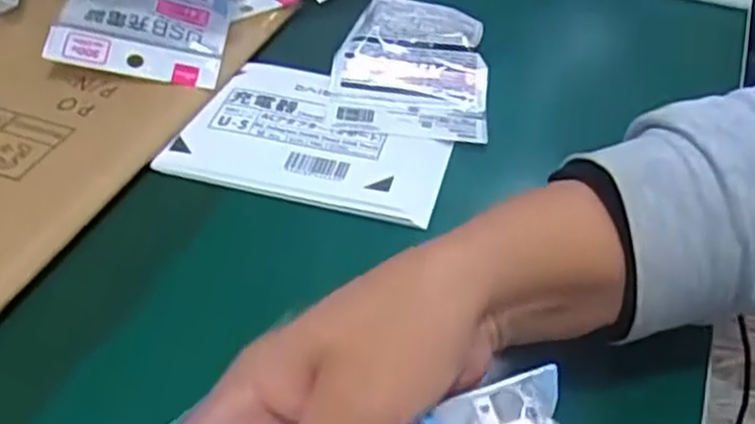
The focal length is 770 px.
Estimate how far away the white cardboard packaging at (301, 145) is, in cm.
45.1
